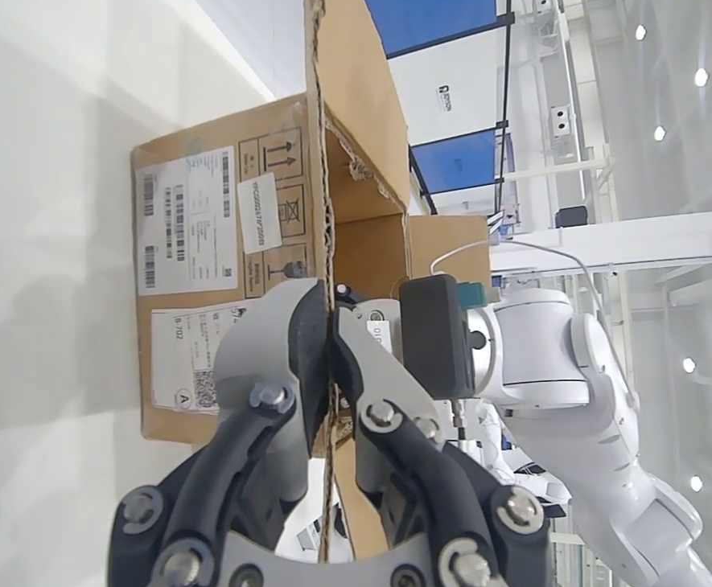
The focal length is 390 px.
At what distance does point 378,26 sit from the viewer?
2746mm

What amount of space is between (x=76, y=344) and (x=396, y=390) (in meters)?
0.247

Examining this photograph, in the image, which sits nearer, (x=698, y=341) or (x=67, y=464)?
(x=67, y=464)

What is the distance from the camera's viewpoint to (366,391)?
94 mm

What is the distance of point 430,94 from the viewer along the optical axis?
3453 mm

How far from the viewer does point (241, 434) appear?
0.260ft

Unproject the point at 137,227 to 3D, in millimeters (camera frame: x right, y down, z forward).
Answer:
(-172, -52, 292)

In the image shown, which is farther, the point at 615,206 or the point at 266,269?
the point at 615,206

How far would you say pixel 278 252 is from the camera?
0.790ft

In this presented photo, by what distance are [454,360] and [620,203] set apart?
6460 mm

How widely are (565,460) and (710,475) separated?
6.470 m

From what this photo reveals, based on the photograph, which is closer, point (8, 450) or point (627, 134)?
point (8, 450)

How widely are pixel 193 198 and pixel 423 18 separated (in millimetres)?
3056

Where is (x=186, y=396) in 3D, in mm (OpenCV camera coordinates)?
(-124, 75, 270)

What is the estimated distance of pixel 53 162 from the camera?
23.6cm

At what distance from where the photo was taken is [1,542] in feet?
0.606

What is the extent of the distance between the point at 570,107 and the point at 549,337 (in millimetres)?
6352

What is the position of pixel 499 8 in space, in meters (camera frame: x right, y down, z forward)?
(0.951, -1.907, 2.629)

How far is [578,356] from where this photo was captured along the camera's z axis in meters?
0.317

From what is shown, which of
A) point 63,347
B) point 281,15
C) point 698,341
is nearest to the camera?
point 63,347

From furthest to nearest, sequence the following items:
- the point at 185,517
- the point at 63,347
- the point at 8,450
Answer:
1. the point at 63,347
2. the point at 8,450
3. the point at 185,517

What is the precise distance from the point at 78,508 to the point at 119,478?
0.034 m

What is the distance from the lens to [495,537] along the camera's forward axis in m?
0.067
